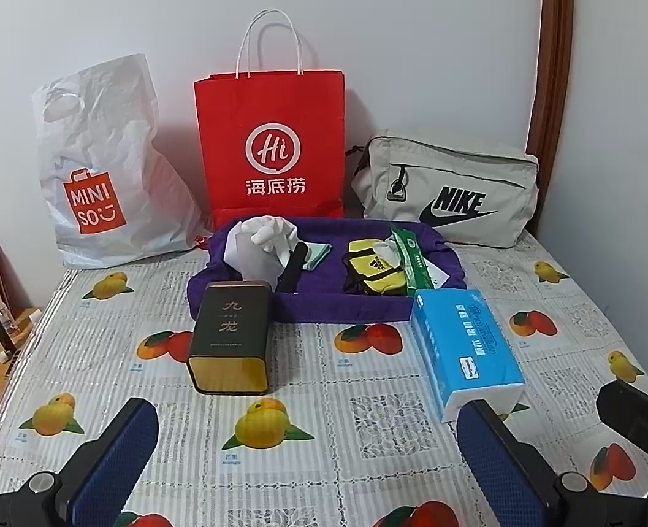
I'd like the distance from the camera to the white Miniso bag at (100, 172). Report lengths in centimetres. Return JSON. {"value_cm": 44.7}
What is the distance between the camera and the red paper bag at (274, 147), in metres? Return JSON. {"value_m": 0.568}
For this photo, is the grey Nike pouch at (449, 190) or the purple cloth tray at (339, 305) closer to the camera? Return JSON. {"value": "purple cloth tray"}
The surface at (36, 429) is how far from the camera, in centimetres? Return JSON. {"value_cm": 29.8}
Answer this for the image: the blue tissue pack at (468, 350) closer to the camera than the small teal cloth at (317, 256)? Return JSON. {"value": true}
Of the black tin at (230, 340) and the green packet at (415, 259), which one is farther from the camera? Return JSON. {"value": "green packet"}
